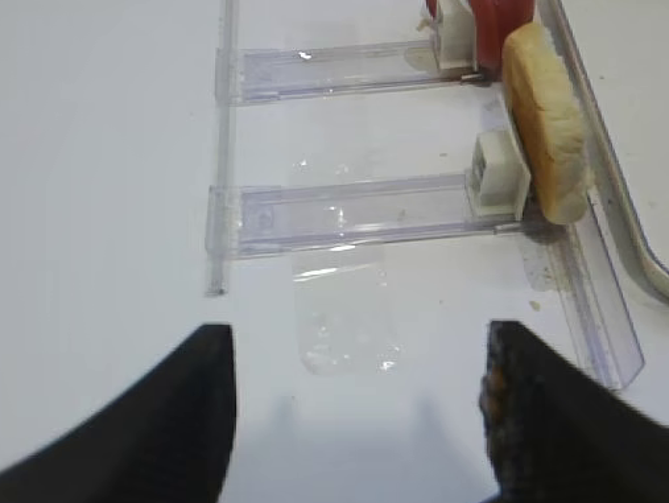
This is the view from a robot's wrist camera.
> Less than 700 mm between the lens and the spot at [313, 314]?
Yes
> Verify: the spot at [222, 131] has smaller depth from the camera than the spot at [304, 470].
No
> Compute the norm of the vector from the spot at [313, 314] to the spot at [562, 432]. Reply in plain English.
A straight line from the spot at [313, 314] to the spot at [562, 432] would be 222 mm long.
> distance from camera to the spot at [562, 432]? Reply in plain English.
The distance from the camera to the spot at [562, 432] is 82 mm.
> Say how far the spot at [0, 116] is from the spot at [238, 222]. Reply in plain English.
The spot at [238, 222] lies at a distance from the spot at [0, 116] of about 161 mm.
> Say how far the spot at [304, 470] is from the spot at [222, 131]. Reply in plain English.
A string stretched from the spot at [304, 470] to the spot at [222, 131] would measure 188 mm.
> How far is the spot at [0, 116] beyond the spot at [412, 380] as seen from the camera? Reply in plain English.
The distance from the camera to the spot at [0, 116] exceeds that to the spot at [412, 380] by 93 mm.
